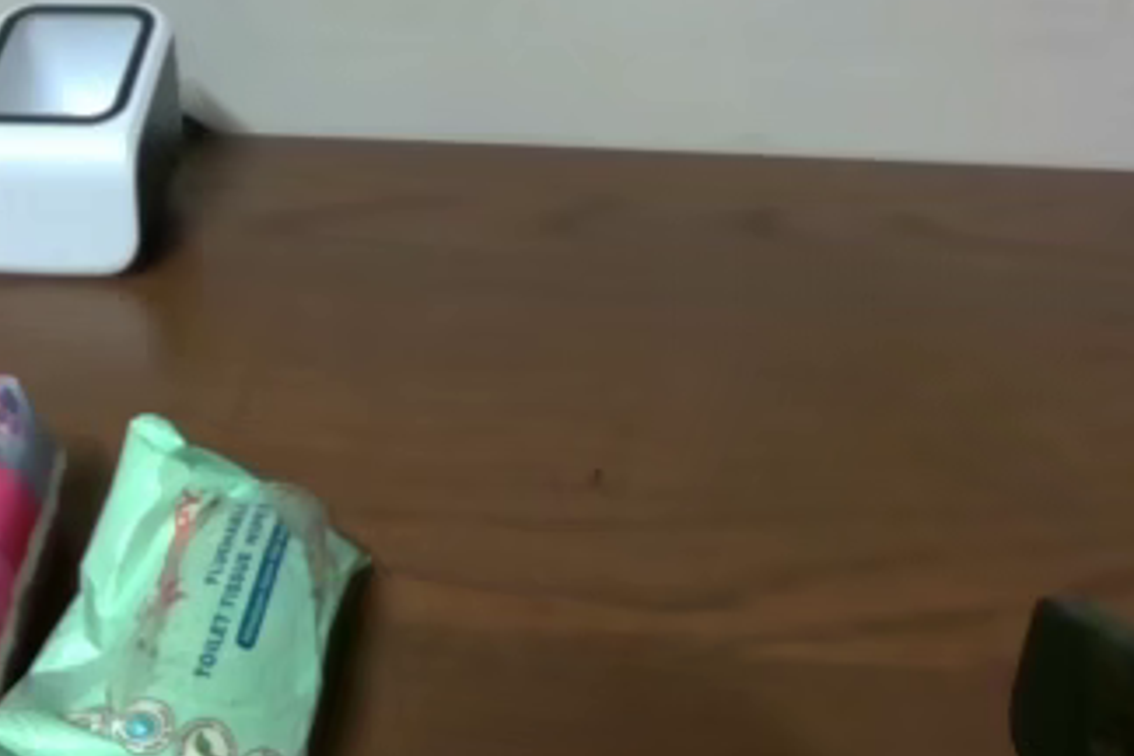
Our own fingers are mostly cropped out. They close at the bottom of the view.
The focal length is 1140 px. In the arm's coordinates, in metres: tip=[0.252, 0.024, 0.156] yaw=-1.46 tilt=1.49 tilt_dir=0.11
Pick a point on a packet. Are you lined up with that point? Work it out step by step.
Packet: at (152, 722)
Going straight down, the gripper lands: below the image
Offset right in the image ≈ -0.059 m
Offset up in the image ≈ 0.103 m
Image right, in the arm's axes = (cos(yaw), sin(yaw)) = (cos(-1.46), sin(-1.46)) = (0.111, -0.994)
Image up, in the arm's axes = (-sin(yaw), cos(yaw)) = (0.994, 0.111)
Move = offset right · image right + offset up · image up = -0.059 · (0.111, -0.994) + 0.103 · (0.994, 0.111) = (0.096, 0.070) m
Goal = tip + move = (0.252, 0.024) + (0.096, 0.070) = (0.348, 0.094) m
Length of the move = √(0.096² + 0.070²) = 0.119 m
Lined up (within 0.02 m)? 0.119 ≥ 0.02, so no
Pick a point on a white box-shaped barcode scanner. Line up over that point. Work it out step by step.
White box-shaped barcode scanner: at (64, 124)
Going straight down, the gripper lands: below the image
Offset right in the image ≈ -0.147 m
Offset up in the image ≈ 0.376 m
Image right, in the arm's axes = (cos(yaw), sin(yaw)) = (cos(-1.46), sin(-1.46)) = (0.111, -0.994)
Image up, in the arm's axes = (-sin(yaw), cos(yaw)) = (0.994, 0.111)
Move = offset right · image right + offset up · image up = -0.147 · (0.111, -0.994) + 0.376 · (0.994, 0.111) = (0.357, 0.188) m
Goal = tip + move = (0.252, 0.024) + (0.357, 0.188) = (0.609, 0.212) m
Length of the move = √(0.357² + 0.188²) = 0.403 m
Lined up before moving (within 0.02 m)? 0.403 ≥ 0.02, so no
